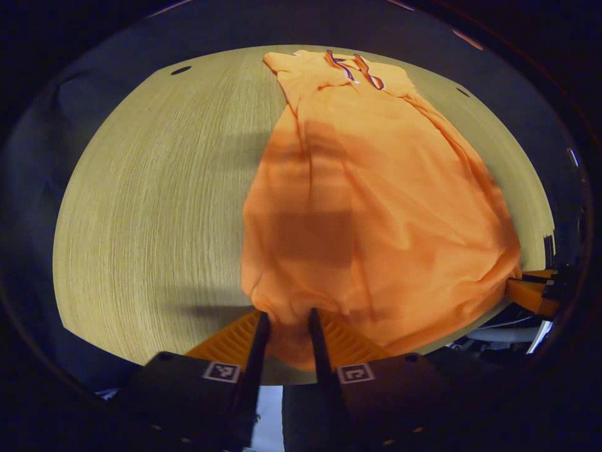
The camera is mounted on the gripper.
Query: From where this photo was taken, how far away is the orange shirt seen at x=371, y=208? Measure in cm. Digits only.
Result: 15.8
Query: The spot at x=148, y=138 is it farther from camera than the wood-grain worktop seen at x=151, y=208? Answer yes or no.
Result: yes
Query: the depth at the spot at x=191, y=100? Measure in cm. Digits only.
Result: 21.5
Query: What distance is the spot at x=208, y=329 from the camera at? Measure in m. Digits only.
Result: 0.125
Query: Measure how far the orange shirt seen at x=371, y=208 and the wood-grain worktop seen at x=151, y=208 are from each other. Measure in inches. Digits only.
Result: 7.9
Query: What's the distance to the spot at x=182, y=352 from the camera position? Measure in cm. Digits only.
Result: 11.5
